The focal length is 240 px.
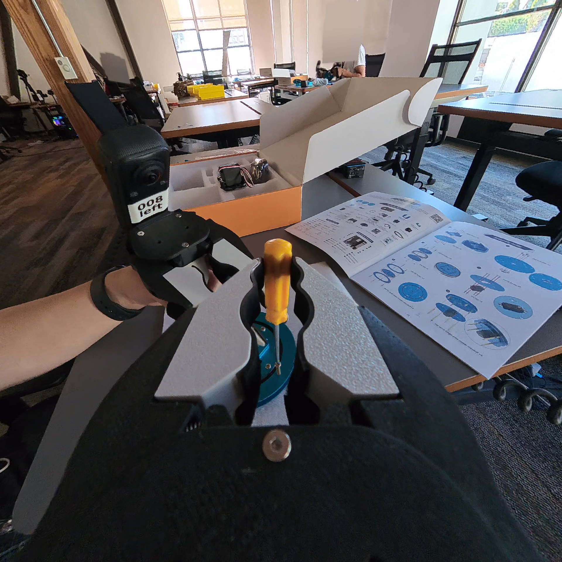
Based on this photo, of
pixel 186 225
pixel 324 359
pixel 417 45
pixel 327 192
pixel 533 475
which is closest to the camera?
pixel 324 359

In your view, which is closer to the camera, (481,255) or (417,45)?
(481,255)

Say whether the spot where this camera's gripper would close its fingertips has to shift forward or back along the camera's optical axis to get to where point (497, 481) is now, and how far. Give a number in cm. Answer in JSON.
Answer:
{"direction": "forward", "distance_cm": 57.7}

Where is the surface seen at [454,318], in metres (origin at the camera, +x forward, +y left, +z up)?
(0.317, -0.233, -0.050)

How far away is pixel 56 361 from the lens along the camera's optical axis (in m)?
0.278

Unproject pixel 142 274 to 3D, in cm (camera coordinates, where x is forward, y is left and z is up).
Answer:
(19.8, 11.6, 0.6)

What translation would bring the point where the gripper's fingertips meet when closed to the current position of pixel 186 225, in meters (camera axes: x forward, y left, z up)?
(0.079, 0.091, 0.041)

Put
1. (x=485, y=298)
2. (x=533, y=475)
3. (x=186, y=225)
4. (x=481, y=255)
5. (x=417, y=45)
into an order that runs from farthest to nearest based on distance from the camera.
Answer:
(x=417, y=45) → (x=533, y=475) → (x=481, y=255) → (x=485, y=298) → (x=186, y=225)

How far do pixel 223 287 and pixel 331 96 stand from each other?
82.9cm

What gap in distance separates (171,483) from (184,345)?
0.039 metres

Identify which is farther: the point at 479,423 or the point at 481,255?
the point at 479,423

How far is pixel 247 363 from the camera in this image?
72 mm

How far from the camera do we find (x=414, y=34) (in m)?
3.243

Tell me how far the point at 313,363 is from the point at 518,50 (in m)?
4.430

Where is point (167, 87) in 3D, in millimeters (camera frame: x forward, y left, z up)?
(4314, 2081, 3537)

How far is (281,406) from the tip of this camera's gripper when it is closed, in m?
0.175

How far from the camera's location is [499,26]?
269.4 centimetres

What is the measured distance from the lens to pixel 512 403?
0.883 meters

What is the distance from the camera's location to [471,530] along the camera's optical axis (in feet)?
0.130

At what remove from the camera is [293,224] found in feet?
1.779

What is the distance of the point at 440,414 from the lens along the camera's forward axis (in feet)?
0.195

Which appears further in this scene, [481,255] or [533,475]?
[533,475]

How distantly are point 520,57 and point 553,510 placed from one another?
4.092 meters

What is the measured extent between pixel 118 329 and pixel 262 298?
27.1 cm

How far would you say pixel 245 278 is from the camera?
11.2cm

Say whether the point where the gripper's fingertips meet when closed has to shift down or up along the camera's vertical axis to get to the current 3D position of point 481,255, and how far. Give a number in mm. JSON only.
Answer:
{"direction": "up", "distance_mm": 30}

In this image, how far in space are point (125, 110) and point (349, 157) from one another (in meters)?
6.077
